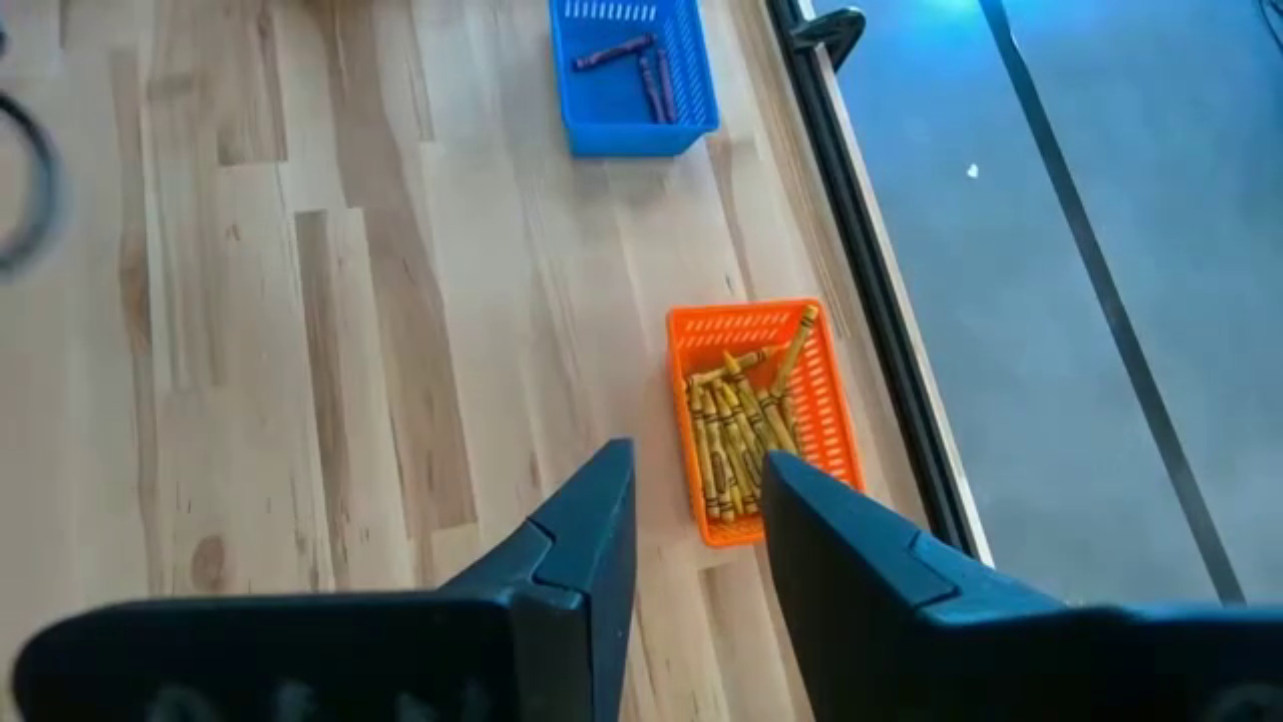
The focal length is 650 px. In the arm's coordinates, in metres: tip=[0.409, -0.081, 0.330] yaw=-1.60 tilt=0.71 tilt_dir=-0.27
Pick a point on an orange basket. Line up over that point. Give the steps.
Orange basket: pixel (762, 424)
Spot straight below the gripper: (562, 551)
Gap right in the image ≈ 0.135 m
Gap up in the image ≈ 0.088 m
Image right, in the arm's axes = (cos(yaw), sin(yaw)) = (cos(-1.60), sin(-1.60)) = (-0.029, -1.000)
Image up, in the arm's axes = (-sin(yaw), cos(yaw)) = (1.000, -0.029)
Move = gap right × image right + gap up × image up = 0.135 × (-0.029, -1.000) + 0.088 × (1.000, -0.029) = (0.084, -0.138) m
Target = tip + move = (0.409, -0.081) + (0.084, -0.138) = (0.493, -0.219) m
Length of the move = √(0.084² + (-0.138)²) = 0.162 m
Already lined up (within 0.02 m)? 0.162 ≥ 0.02, so no
